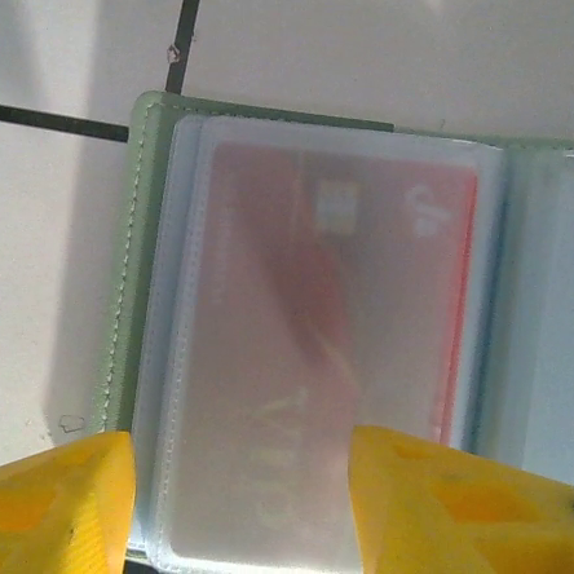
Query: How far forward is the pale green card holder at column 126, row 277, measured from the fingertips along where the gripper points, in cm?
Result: ~3.7 cm
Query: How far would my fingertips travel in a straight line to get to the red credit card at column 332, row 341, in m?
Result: ~0.030 m
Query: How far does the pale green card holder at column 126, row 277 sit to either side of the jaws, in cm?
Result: 2.6 cm left
